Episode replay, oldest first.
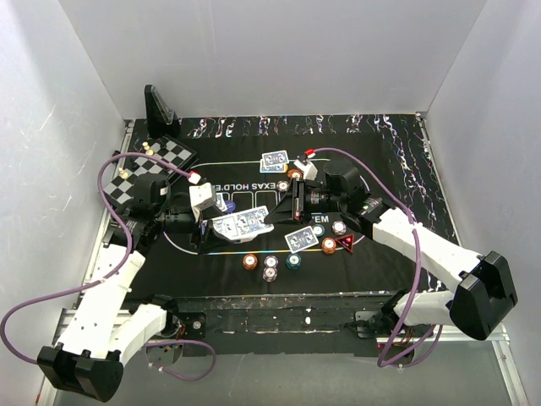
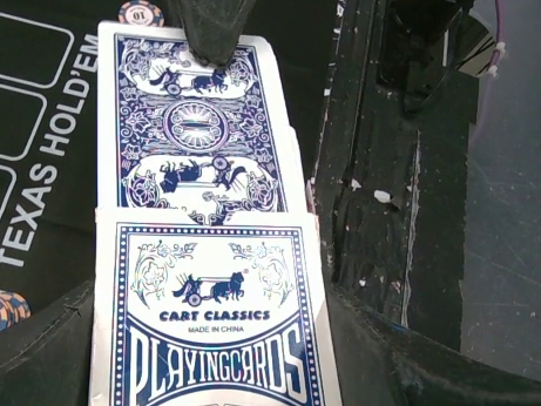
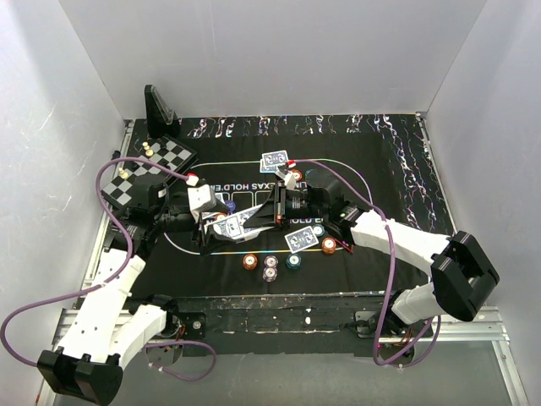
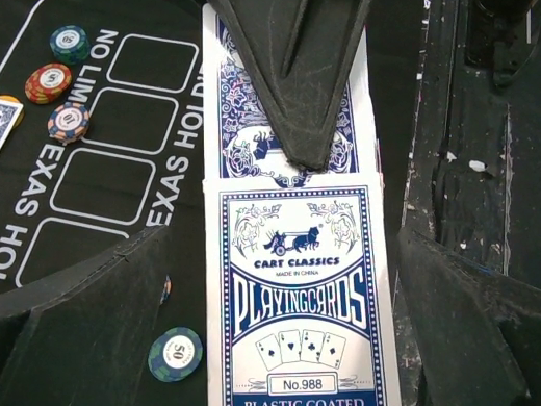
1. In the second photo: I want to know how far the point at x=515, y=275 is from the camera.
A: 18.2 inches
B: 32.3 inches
A
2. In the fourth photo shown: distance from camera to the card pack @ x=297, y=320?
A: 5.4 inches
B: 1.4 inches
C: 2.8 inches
A
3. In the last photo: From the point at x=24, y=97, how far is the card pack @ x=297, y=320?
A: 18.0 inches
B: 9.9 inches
A
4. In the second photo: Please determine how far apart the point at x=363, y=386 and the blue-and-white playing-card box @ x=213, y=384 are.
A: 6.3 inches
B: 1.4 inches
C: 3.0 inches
B
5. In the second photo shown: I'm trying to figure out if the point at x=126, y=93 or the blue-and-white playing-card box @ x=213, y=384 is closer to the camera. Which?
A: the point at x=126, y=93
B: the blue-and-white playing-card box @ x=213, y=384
B
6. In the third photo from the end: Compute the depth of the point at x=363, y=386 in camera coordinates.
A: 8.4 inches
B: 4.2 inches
B
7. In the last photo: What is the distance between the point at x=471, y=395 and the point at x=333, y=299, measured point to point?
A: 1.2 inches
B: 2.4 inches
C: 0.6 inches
B
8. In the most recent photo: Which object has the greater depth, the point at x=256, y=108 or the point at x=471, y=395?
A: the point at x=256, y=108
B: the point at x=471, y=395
A
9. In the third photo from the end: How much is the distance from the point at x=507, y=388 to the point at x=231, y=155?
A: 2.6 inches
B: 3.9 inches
B
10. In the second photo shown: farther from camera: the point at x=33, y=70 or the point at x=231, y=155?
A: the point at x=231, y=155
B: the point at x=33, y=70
B
